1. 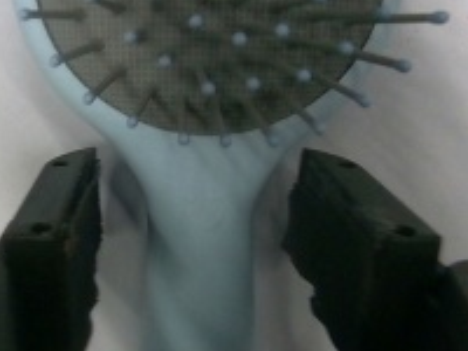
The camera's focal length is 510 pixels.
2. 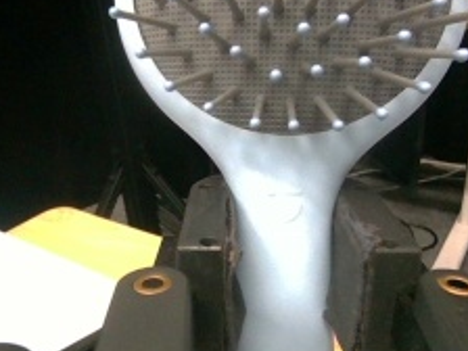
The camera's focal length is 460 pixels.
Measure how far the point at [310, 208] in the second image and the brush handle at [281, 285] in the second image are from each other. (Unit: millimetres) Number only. 16
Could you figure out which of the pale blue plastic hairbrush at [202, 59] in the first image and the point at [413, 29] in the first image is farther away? point at [413, 29] in the first image
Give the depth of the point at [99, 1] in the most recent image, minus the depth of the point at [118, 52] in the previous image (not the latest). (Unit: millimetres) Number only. 1071
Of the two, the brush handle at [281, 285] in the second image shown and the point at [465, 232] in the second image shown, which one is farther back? point at [465, 232] in the second image shown
